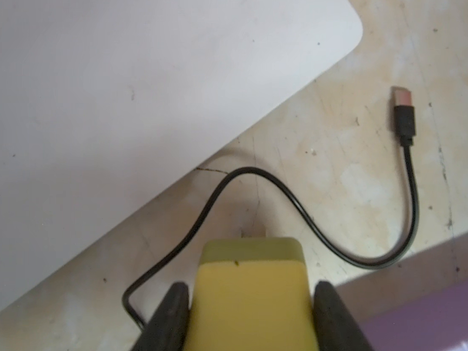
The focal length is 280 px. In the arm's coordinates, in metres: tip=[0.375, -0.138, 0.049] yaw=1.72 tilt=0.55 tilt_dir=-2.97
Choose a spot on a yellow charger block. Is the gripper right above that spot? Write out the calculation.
Yellow charger block: at (249, 344)
Spot straight below the gripper: (248, 298)
Error right in the picture ≈ 0.001 m
Error up in the picture ≈ -0.005 m
Picture right, in the arm's axes = (cos(yaw), sin(yaw)) = (cos(1.72), sin(1.72)) = (-0.149, 0.989)
Picture up, in the arm's axes = (-sin(yaw), cos(yaw)) = (-0.989, -0.149)
Move = error right * picture right + error up * picture up = 0.001 * (-0.149, 0.989) + (-0.005) * (-0.989, -0.149) = (0.005, 0.002) m
New position = tip + move = (0.375, -0.138) + (0.005, 0.002) = (0.380, -0.136) m
Length of the move = sqrt(0.005^2 + 0.002^2) = 0.005 m
Lined up (within 0.02 m)? 0.005 < 0.02, so yes
